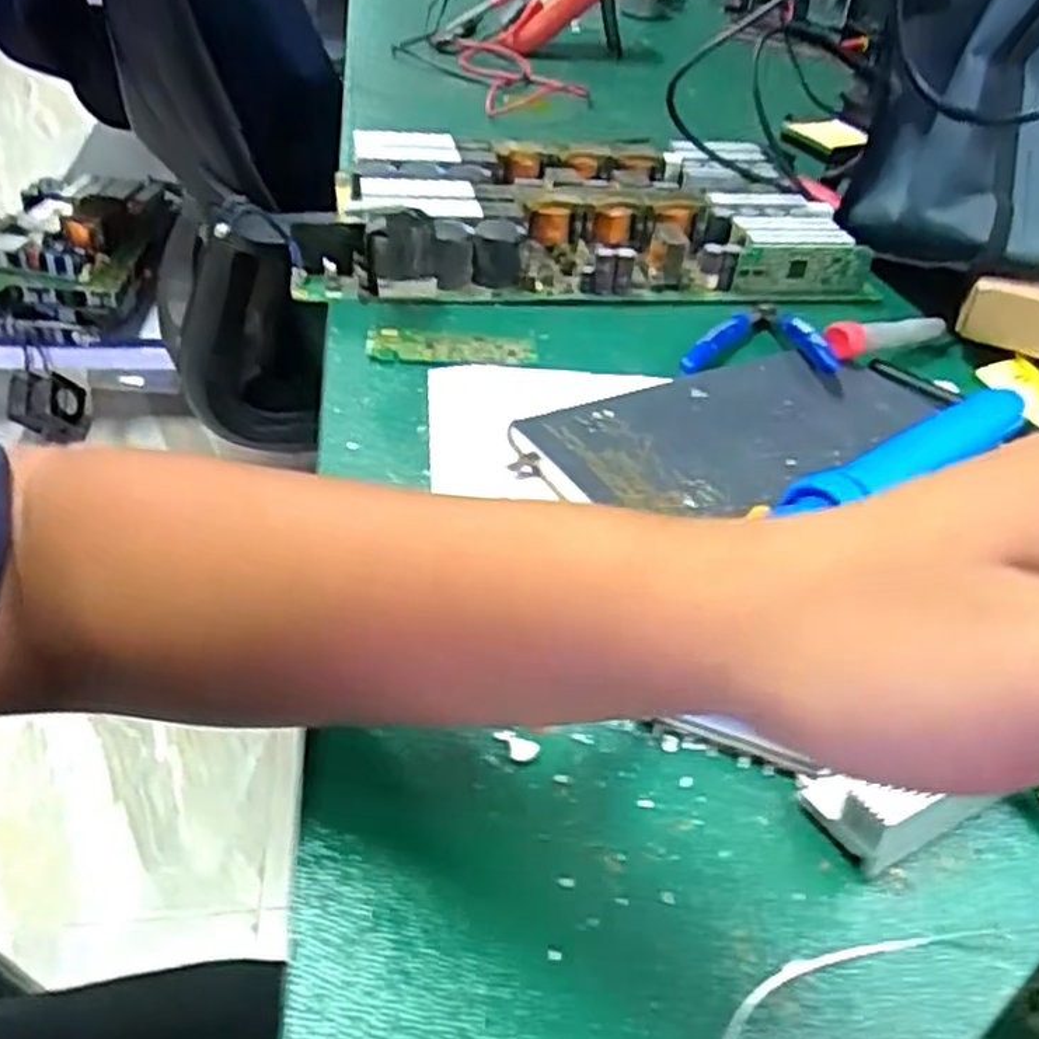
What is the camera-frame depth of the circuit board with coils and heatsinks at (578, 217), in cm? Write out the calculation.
Edges: (291, 246), (869, 253)
True size across the line of sight ~ 38.9 cm
Apparent size = sqrt((869 - 291)**2 + (253 - 246)**2) = 578 px
Focal length ~ 940 px
Depth = focal length * true size / apparent size = 940 * 38.9 / 578 = 63.3 cm
